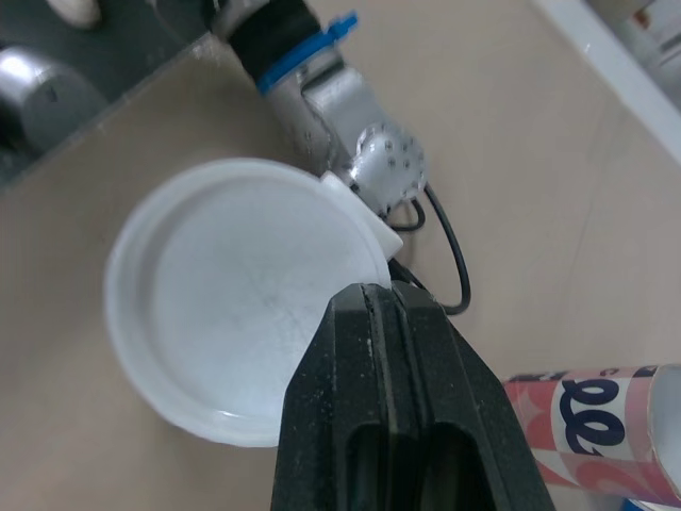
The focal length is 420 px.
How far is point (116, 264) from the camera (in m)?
0.092
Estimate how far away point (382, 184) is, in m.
0.254
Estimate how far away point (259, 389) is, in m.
0.100
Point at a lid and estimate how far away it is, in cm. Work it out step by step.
Location: (235, 341)
Edges: (151, 403), (311, 175)
Apparent size = √((311 − 151)² + (403 − 175)²) = 279 px
Physical size ≈ 6.3 cm
Depth = focal length × physical size / apparent size = 420 × 6.3 / 279 = 9.5 cm
